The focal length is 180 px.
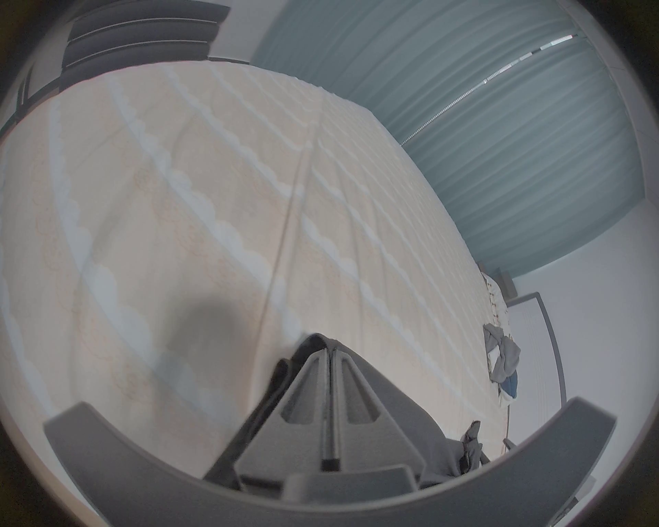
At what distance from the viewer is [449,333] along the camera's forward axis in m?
0.284

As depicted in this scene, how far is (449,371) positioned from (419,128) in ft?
4.823

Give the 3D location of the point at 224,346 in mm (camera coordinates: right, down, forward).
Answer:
(-56, 45, 83)

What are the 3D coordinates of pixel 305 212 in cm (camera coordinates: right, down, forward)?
(-2.1, -4.8, 16.4)

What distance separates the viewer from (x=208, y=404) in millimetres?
65

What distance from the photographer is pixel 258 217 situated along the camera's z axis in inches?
5.12

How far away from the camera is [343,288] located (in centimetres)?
15.7

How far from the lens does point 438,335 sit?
249 mm

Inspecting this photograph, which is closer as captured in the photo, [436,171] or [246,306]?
[246,306]

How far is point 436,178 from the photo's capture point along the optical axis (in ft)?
3.838

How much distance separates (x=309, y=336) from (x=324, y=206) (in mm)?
132

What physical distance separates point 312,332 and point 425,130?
1522 millimetres

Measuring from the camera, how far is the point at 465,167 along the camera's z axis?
3.365ft

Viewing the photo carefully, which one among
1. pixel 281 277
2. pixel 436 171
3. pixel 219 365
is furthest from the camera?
pixel 436 171

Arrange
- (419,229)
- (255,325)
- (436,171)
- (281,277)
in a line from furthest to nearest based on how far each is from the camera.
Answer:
(436,171), (419,229), (281,277), (255,325)

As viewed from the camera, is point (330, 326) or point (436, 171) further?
point (436, 171)

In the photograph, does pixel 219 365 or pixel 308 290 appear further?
pixel 308 290

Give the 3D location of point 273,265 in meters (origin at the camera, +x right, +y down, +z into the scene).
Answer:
(-0.038, 0.001, 0.122)

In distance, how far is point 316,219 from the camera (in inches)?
6.70

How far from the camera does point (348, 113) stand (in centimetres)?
48.5

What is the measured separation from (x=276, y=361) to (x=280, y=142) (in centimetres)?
22.7

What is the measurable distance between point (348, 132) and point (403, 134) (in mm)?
1080

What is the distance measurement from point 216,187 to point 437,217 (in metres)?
0.732
